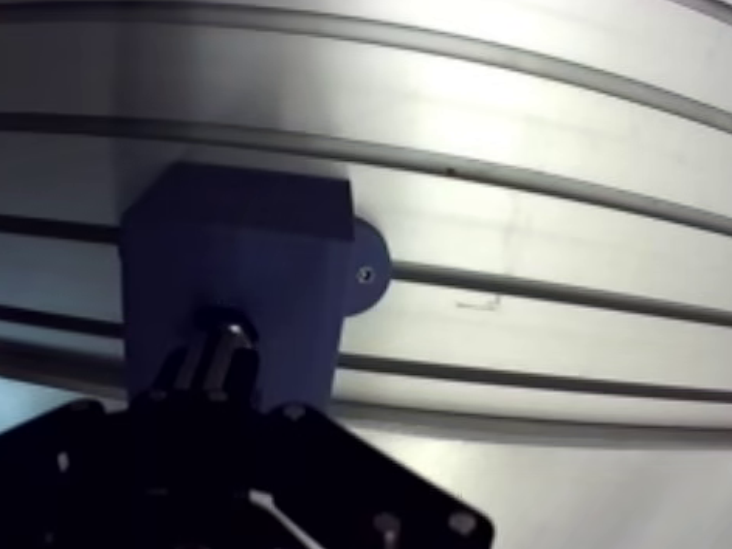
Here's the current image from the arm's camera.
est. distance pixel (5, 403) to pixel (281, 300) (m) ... 0.195
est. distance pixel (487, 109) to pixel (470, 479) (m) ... 0.191
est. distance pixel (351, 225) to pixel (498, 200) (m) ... 0.084
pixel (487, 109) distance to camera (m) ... 0.233
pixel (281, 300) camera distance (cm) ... 18.6
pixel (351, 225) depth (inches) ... 7.7
